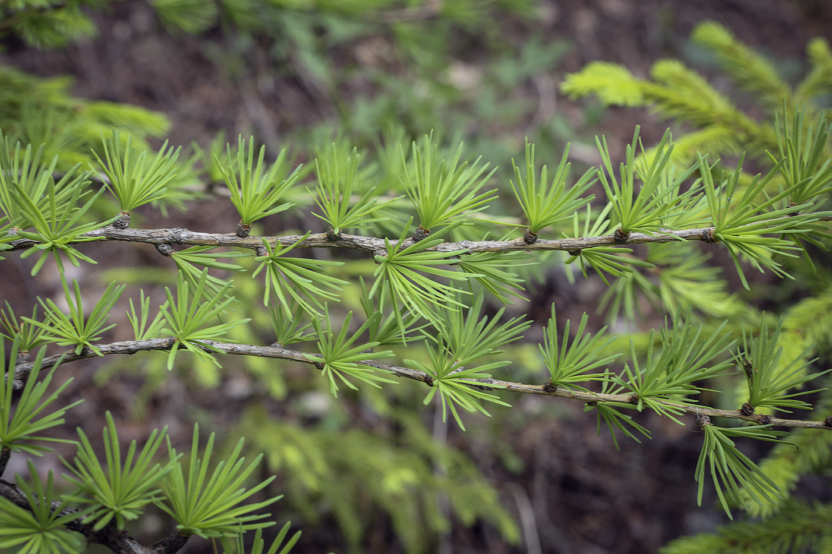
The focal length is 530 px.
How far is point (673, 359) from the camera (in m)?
0.194
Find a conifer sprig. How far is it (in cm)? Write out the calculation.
Location: (754, 218)
Endpoints: (699, 166), (796, 256)
Apparent size = sqrt((796 - 699)^2 + (256 - 166)^2) = 132 px
Actual size ≈ 4.5 cm
Depth = focal length * actual size / apparent size = 530 * 4.5 / 132 = 18.1 cm
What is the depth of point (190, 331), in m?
0.188
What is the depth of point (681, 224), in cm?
19.4
